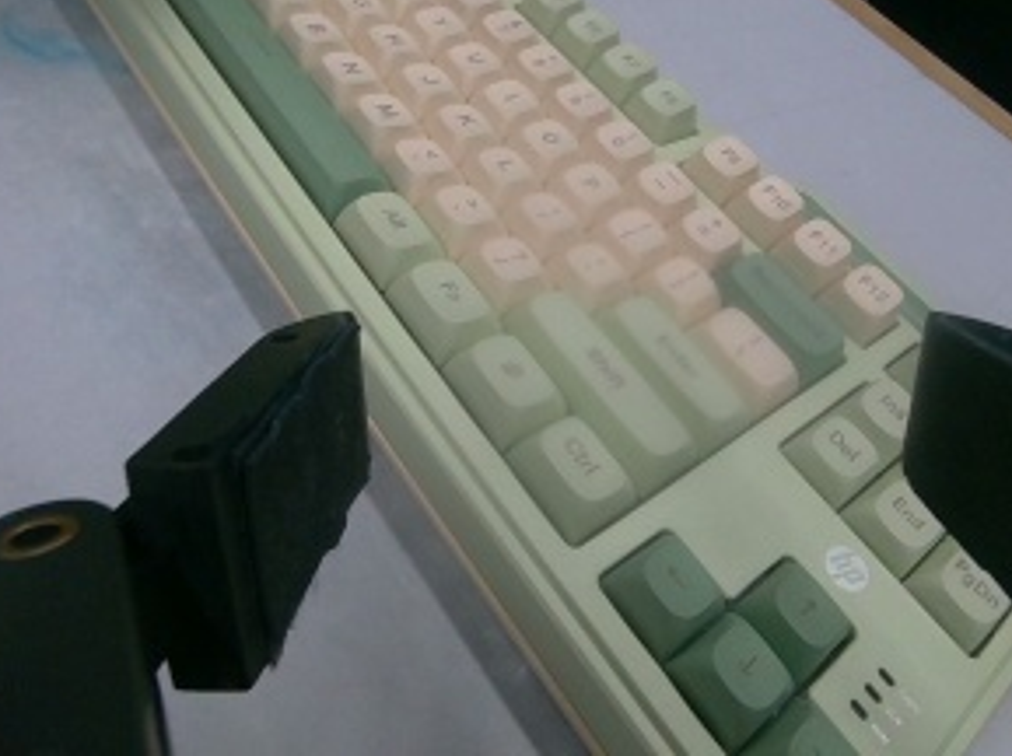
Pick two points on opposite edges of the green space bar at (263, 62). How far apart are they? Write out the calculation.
True size ~ 1.7 cm
Opposite edges: (232, 86), (282, 48)
Apparent size = sqrt((282 - 232)**2 + (86 - 48)**2) = 63 px
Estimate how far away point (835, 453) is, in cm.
17.0
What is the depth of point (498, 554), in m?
0.144
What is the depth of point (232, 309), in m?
0.179
